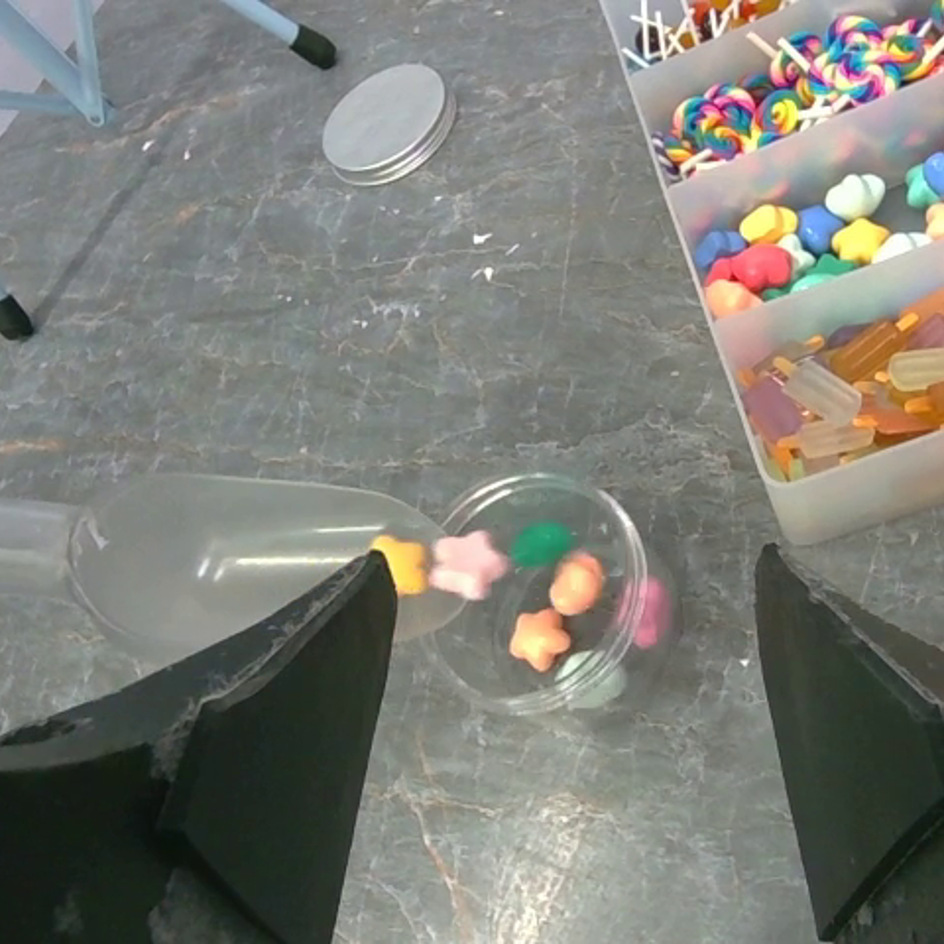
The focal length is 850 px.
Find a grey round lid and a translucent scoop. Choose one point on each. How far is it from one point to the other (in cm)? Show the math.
Grey round lid: at (388, 122), depth ≈ 49.5 cm
Translucent scoop: at (225, 561), depth ≈ 25.6 cm
Difference in the image plane ≈ 23.2 cm
Depth difference = 49.5 − 25.6 = 23.9 cm
Distance = √(difference in the image plane² + depth difference²) = √(23.2² + 23.9²) = 33.3 cm
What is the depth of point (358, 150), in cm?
49.4
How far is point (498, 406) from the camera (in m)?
0.394
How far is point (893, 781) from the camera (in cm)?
8.3
